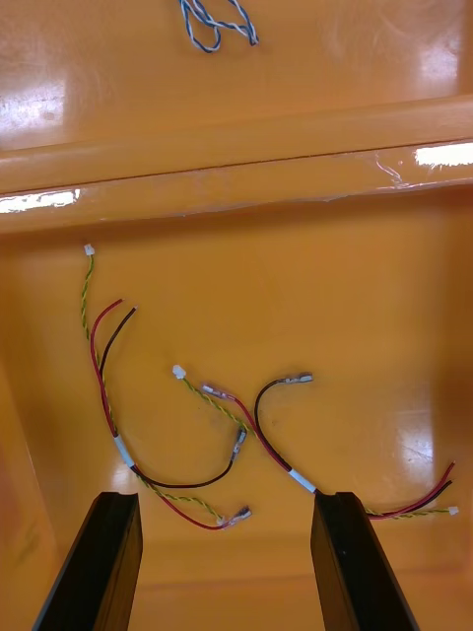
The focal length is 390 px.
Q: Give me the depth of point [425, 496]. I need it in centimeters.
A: about 26.5 cm
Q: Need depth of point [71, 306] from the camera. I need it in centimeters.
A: about 23.3 cm
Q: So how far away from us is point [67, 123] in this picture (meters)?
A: about 0.205 m
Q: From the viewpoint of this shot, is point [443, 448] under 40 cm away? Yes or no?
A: yes
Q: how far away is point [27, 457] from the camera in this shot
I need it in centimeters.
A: about 26.3 cm
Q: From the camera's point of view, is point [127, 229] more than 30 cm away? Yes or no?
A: no
